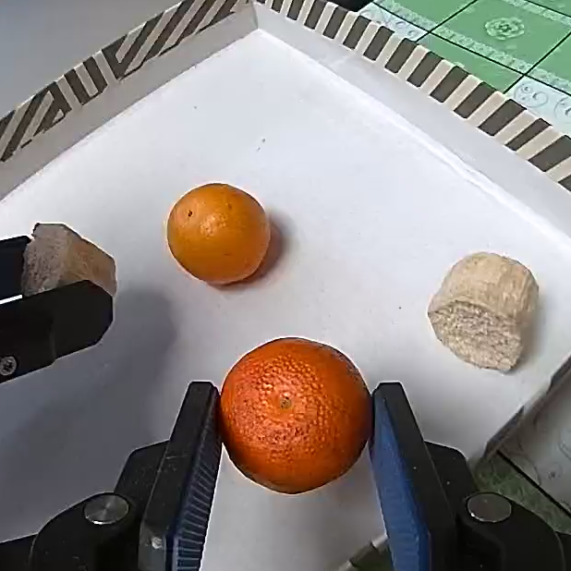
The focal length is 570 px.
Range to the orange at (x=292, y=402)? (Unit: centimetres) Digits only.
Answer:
10.8
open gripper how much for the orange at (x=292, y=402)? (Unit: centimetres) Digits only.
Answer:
3.1
